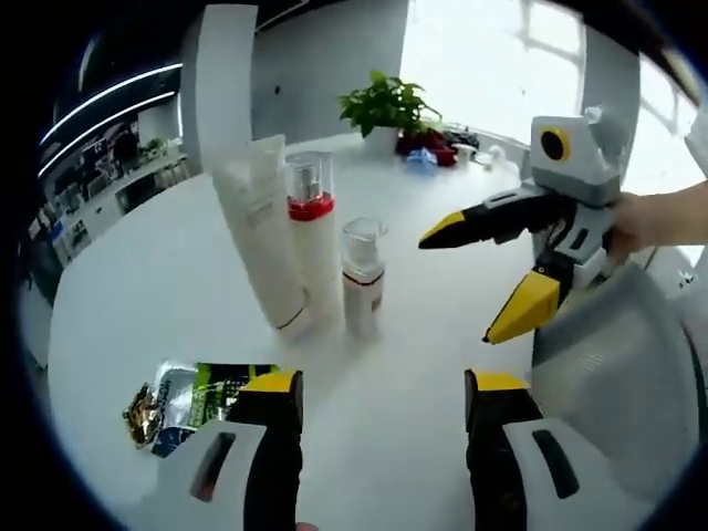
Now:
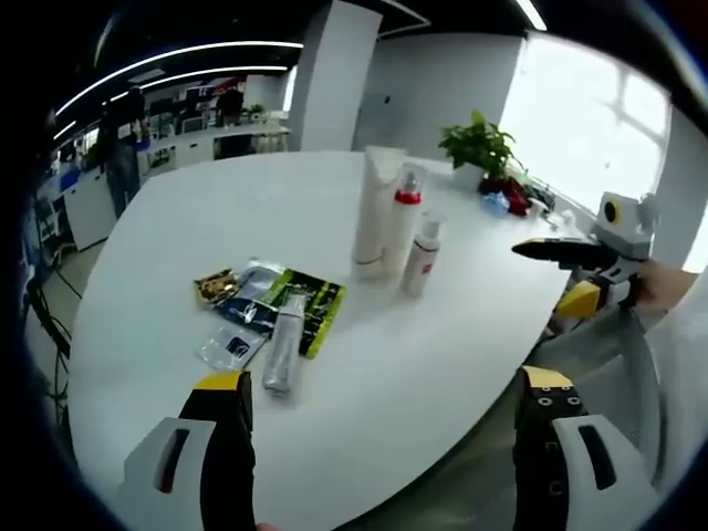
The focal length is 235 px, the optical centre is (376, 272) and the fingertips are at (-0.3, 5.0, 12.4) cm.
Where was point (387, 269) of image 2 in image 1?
[321, 312]
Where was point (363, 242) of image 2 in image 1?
[271, 303]
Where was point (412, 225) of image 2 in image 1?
[332, 244]
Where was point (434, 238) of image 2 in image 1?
[373, 263]
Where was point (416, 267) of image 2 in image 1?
[361, 303]
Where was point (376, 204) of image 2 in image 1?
[264, 240]
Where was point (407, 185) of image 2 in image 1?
[306, 187]
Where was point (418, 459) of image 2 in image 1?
out of view
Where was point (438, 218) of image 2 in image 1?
[369, 232]
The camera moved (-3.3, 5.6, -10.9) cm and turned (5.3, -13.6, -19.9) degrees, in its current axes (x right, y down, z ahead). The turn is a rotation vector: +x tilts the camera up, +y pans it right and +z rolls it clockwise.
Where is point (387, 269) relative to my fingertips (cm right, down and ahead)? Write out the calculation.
Match in image 1: (321, 312)
Lens distortion: small
Without the rotation = (321, 312) rotated by (-5.3, 13.6, 19.9) degrees = (362, 321)
Shift in y = 321 - 269 = 52 px
Pixels from centre = 321 - 272 = 49 px
Depth = (focal length * move down - pixels from centre * move ahead) / shift = (235 * 5.6 - 49 * (-10.9)) / 52 = (1316 - (-534.1)) / 52 = 1850.1 / 52 = 35.6 cm
Right of the camera = (x - centre x) * depth / focal length = (387 - 376) * 35.6 / 235 = 1.7 cm
Down from the camera = (y - centre y) * depth / focal length = (269 - 272) * 35.6 / 235 = -0.5 cm
Offset = (right, down, depth) - fingertips = (1.7, -0.5, 35.6) - (-0.3, 5.0, 12.4) = (2.0, -5.5, 23.2) cm
Between the fingers? no
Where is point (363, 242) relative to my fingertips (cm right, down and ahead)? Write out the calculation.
Match in image 1: (271, 303)
Lens distortion: small
Without the rotation = (271, 303) rotated by (-5.3, 13.6, 19.9) degrees = (323, 296)
Shift in y = 296 - 242 = 54 px
Pixels from centre = 296 - 272 = 24 px
Depth = (focal length * move down - pixels from centre * move ahead) / shift = (235 * 5.6 - 24 * (-10.9)) / 54 = (1316 - (-261.6)) / 54 = 1577.6 / 54 = 29.2 cm
Right of the camera = (x - centre x) * depth / focal length = (363 - 376) * 29.2 / 235 = -1.6 cm
Down from the camera = (y - centre y) * depth / focal length = (242 - 272) * 29.2 / 235 = -3.7 cm
Offset = (right, down, depth) - fingertips = (-1.6, -3.7, 29.2) - (-0.3, 5.0, 12.4) = (-1.3, -8.7, 16.8) cm
Between the fingers? no
